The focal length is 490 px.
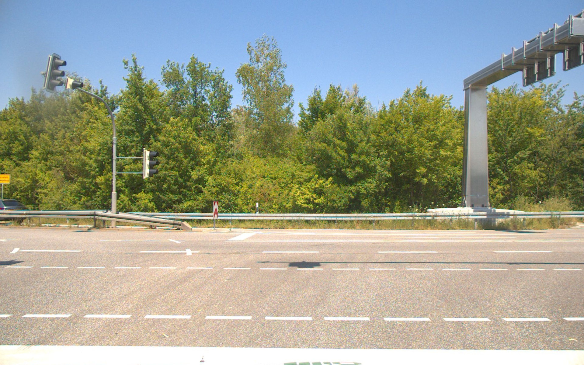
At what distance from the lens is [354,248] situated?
43.2ft

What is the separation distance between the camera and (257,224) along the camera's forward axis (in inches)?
1055

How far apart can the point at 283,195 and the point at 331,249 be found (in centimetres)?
1631

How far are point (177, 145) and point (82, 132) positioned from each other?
10506mm

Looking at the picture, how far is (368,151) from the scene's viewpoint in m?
27.5

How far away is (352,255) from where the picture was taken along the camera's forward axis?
36.8 feet

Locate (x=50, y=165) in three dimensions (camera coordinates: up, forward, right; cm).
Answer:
(106, 3890, -1955)

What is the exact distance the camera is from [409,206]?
98.4ft

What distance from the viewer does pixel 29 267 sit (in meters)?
9.43

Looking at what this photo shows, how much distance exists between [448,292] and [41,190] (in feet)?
119

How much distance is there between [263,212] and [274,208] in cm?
102

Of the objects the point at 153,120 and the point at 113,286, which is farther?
the point at 153,120

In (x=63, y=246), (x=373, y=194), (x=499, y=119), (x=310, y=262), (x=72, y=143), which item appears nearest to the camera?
(x=310, y=262)

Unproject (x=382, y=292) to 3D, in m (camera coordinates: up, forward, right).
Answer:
(-1.53, 7.00, 1.22)

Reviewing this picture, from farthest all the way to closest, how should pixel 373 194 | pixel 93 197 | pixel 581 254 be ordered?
1. pixel 93 197
2. pixel 373 194
3. pixel 581 254

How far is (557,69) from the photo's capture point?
21637 mm

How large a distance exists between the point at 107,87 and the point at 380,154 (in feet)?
82.7

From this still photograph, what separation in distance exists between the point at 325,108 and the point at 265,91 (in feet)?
30.6

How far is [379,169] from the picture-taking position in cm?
2657

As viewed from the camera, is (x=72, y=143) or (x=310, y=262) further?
(x=72, y=143)

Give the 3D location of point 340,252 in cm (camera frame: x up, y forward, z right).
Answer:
(-169, 1192, 107)

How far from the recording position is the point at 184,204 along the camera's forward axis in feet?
98.6
